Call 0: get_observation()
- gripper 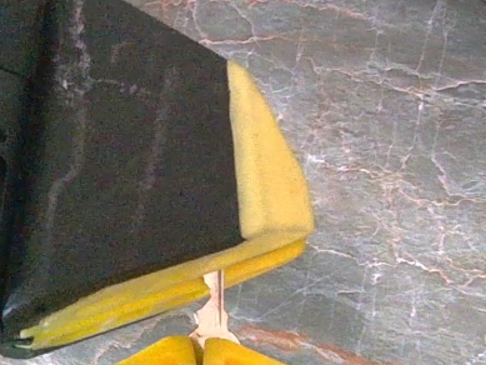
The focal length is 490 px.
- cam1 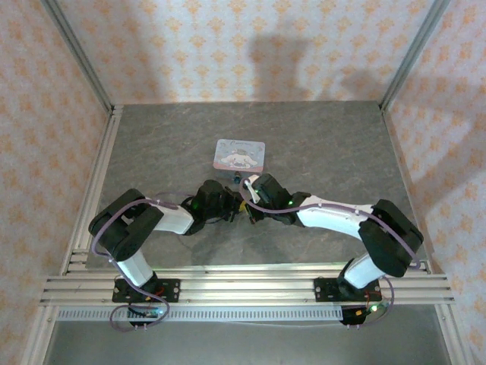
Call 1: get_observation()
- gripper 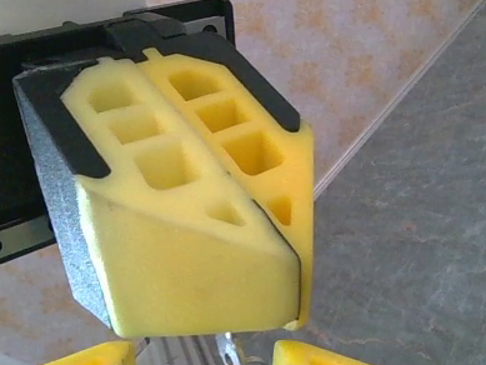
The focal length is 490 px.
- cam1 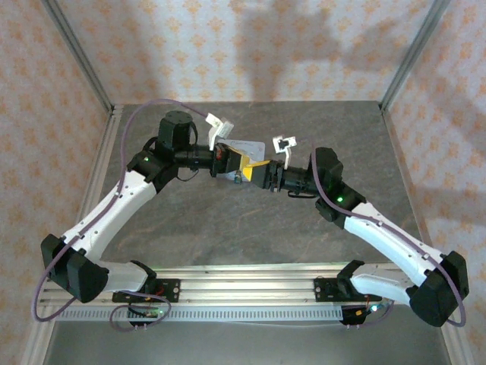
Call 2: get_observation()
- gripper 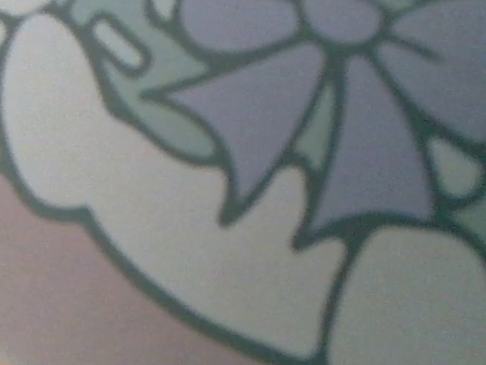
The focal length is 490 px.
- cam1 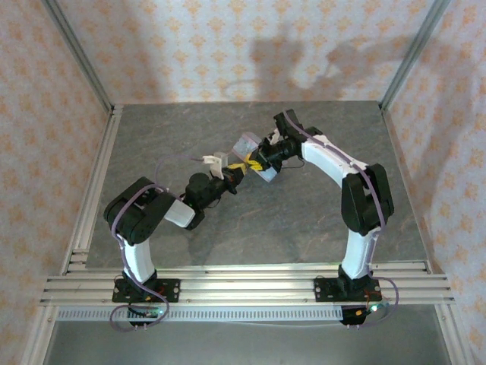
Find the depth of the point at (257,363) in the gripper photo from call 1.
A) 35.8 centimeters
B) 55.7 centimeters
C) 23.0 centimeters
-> B
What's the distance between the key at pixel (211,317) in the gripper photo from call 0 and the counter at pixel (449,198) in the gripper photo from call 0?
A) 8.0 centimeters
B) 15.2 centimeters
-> A
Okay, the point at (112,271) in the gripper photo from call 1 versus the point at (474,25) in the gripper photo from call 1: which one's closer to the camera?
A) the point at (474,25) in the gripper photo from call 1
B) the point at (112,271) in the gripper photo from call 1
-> B
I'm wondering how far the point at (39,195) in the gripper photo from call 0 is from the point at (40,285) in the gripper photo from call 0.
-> 1.3 centimeters
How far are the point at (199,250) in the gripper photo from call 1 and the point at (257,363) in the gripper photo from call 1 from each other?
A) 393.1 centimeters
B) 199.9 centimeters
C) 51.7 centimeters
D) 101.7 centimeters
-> C
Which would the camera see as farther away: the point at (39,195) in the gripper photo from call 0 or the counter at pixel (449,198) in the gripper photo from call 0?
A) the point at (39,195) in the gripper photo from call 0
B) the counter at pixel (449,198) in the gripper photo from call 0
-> B
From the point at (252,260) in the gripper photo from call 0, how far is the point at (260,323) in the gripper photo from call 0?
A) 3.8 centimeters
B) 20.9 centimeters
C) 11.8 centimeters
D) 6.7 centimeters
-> D
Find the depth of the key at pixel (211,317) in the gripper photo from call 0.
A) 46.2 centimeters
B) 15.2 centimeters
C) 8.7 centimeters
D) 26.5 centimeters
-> B
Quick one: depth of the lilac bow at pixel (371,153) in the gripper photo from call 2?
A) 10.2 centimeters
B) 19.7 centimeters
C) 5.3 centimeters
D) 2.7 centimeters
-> C
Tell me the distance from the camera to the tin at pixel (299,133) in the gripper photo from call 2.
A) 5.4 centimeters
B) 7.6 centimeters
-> A
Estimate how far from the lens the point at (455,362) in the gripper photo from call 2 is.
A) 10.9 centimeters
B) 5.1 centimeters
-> B
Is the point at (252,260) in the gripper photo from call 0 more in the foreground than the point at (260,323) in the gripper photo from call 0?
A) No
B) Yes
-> B
